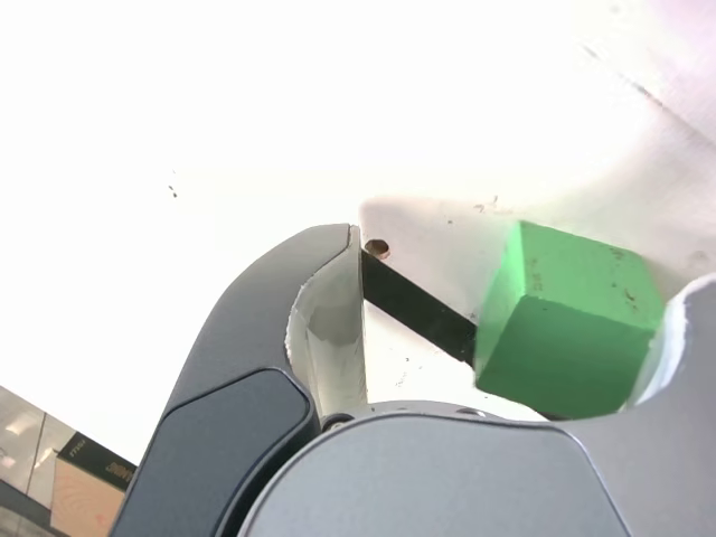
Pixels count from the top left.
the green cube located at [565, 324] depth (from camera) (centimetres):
11.3
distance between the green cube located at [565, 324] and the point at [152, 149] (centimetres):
15.6
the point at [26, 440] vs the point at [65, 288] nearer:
point at [65, 288]
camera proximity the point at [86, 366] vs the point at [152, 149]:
point at [152, 149]
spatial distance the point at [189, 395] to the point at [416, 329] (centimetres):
12.2
